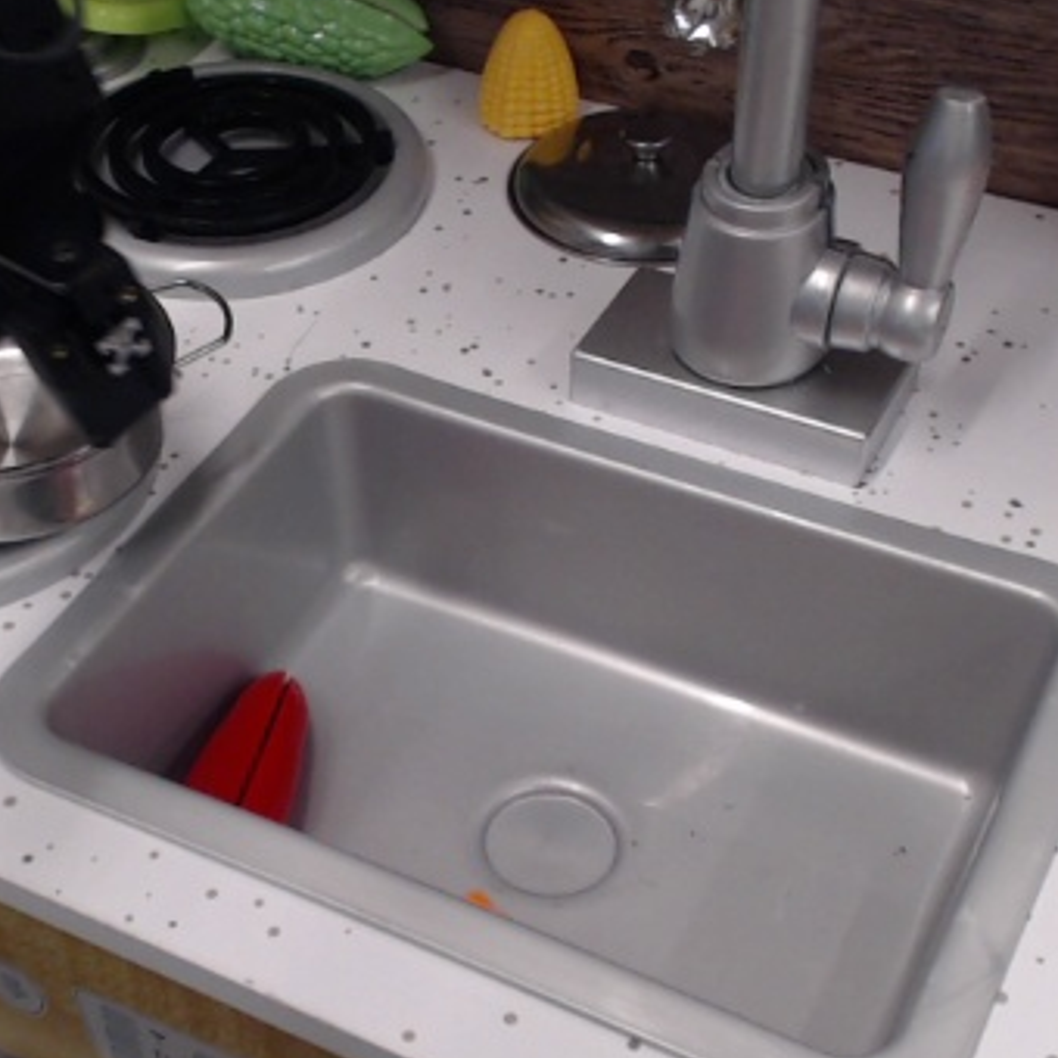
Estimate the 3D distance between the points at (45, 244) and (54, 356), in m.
0.03
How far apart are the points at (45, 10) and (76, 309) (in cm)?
6.1
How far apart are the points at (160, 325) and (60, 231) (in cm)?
3.9
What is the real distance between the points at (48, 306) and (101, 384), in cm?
3.5
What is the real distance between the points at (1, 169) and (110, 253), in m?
0.03
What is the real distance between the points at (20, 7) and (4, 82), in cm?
1.6
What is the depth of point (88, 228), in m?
0.39
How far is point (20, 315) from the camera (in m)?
0.41
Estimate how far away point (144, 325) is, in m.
0.42
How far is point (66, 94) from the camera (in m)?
0.41
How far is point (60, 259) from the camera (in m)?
0.39
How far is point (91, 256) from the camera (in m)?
0.39
